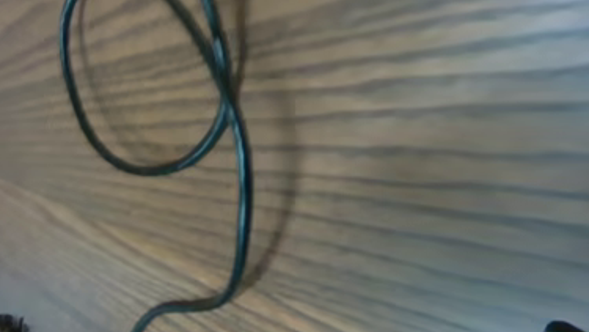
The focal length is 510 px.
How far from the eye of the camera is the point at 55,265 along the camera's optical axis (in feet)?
1.111

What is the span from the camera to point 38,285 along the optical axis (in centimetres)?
36.9

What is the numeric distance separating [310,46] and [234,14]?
0.036 m

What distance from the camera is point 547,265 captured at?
0.133m

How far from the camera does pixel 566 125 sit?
122mm

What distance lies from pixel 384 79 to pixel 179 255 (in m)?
0.138

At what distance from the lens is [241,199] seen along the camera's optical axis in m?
0.192

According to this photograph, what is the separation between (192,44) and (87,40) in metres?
0.081

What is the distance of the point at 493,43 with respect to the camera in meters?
0.128

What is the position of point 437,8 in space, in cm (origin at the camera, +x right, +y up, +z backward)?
(3.8, 4.2, -13.6)

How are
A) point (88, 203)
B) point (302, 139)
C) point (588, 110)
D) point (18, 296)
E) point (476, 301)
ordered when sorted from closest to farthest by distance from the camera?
point (588, 110) → point (476, 301) → point (302, 139) → point (88, 203) → point (18, 296)

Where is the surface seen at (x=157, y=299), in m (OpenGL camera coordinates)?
(-0.071, -0.069, -0.264)

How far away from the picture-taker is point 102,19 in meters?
0.238

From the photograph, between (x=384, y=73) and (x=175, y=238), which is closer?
(x=384, y=73)

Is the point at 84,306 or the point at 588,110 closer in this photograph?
the point at 588,110

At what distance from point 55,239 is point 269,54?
0.229m

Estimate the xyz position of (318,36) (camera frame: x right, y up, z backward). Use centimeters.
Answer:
(0.8, 4.1, -16.2)

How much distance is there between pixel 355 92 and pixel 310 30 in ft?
0.084

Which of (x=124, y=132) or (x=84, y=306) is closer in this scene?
(x=124, y=132)

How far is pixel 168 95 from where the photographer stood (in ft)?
0.715

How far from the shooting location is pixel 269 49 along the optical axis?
0.578 feet

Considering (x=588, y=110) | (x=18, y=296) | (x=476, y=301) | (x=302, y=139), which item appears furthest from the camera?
(x=18, y=296)

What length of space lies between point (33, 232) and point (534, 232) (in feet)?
1.073
